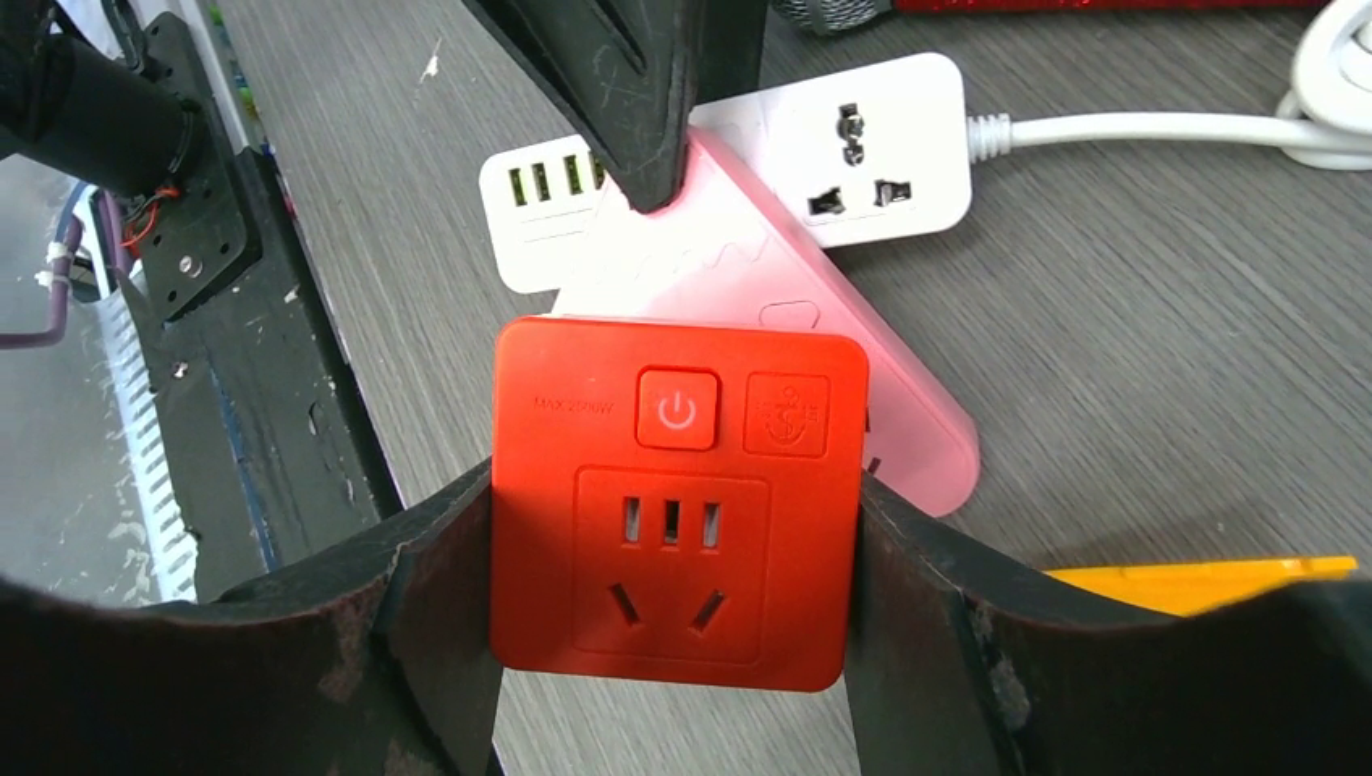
**Question:** Would you advise leaving a smaller empty area for the power button @ (678, 395) than for the red adapter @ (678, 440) on a desk?
**Answer:** Yes

**Question:** Which would take fewer copies to span the length of a table: the red adapter or the power button @ (678, 395)?
**Answer:** The red adapter

**Question:** With two side-by-side cameras at this spot, which would have the smaller pixel offset between views: the pink socket block @ (717, 259) or the red adapter?
**Answer:** The pink socket block

**Question:** Cropping in from just one edge, from which edge, bottom or top, would the pink socket block @ (717, 259) survive longer than the white power strip?
**Answer:** Top

